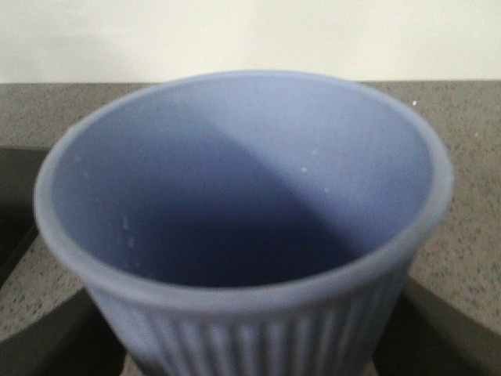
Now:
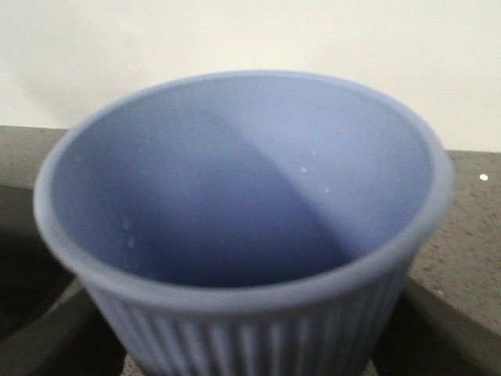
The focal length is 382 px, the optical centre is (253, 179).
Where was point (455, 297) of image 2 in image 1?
hidden
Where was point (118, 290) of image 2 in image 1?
on the gripper
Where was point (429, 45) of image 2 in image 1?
out of view
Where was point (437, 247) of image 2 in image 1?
hidden
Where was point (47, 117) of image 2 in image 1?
out of view
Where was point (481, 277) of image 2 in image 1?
hidden
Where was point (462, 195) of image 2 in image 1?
hidden
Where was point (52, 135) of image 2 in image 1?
out of view
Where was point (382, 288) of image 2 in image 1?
on the gripper
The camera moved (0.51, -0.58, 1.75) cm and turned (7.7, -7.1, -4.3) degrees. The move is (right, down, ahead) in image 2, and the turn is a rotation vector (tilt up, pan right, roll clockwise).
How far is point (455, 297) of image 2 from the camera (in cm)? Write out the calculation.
Same point in image 1: hidden, so can't triangulate
Depth ≈ 20.1 cm
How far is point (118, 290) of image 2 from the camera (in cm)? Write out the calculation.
Same point in image 1: it moves with the camera, so can't triangulate
Depth ≈ 5.8 cm
